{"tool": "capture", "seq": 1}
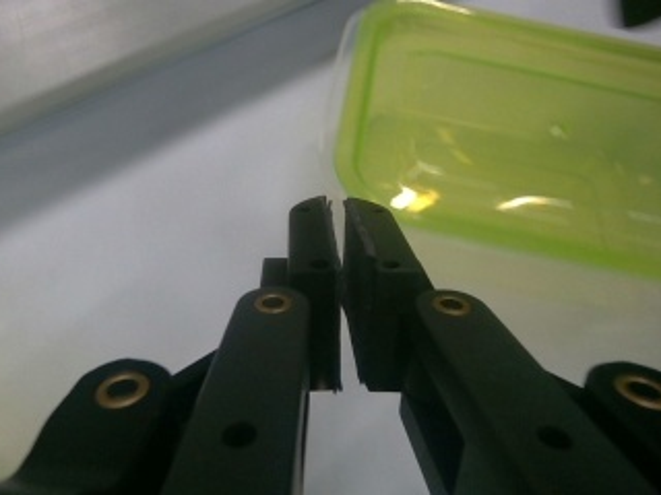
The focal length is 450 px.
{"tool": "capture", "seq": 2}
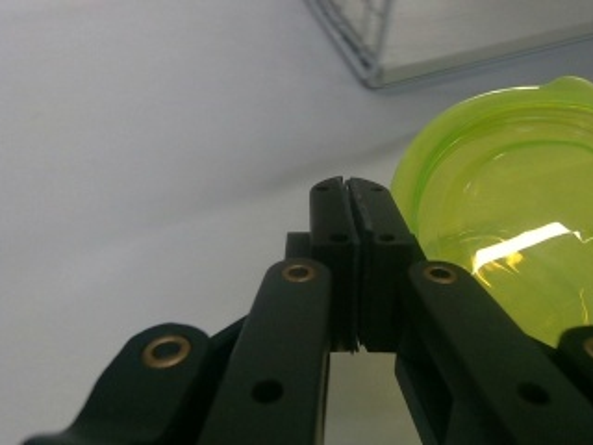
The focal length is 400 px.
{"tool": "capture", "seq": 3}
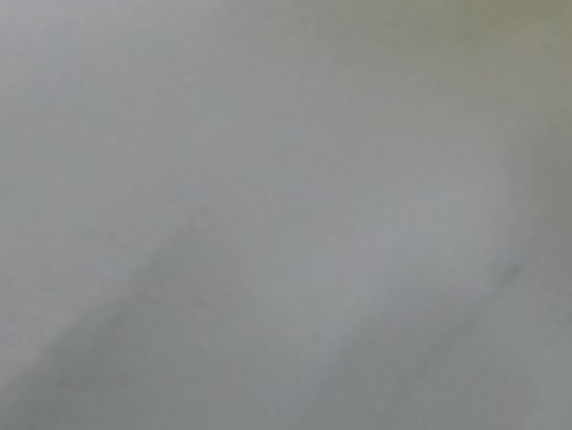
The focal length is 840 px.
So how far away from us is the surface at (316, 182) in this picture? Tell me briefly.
Depth: 13.6 centimeters.
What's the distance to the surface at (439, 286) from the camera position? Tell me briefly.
Estimated at 12.9 centimeters.
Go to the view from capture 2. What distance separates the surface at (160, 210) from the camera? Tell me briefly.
I'd say 16.9 centimeters.
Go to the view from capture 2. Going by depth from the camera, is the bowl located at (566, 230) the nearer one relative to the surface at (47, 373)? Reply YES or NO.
NO.
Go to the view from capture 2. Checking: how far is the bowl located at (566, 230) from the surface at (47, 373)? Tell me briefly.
Around 20.1 centimeters.
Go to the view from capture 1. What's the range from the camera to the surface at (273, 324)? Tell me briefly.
Estimated at 7.3 centimeters.
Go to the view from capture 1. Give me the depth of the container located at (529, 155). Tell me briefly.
I'd say 20.7 centimeters.
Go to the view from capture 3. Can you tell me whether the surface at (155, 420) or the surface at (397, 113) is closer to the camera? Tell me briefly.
The closer one is the surface at (155, 420).
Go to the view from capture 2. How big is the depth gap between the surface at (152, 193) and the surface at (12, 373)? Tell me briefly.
It's 3.8 centimeters deeper.
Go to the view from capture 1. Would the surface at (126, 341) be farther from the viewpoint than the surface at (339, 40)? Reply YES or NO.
NO.
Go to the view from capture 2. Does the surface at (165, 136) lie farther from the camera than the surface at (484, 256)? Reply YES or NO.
YES.
